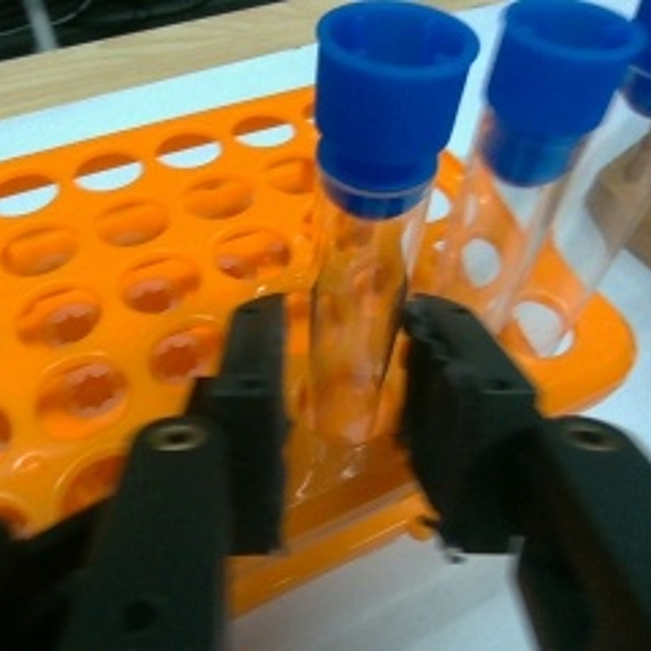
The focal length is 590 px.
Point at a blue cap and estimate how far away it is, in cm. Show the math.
Position in the image: (400, 47)
Opposite edges: (315, 108), (453, 113)
Span in pixels = √((453 − 315)² + (113 − 108)²) = 138 px
Real span ≈ 1.2 cm
Distance = focal length × real span ÷ span in pixels = 590 × 1.2 ÷ 138 = 5.1 cm
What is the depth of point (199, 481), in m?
0.063
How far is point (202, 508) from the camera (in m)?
0.059
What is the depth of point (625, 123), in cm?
8.1
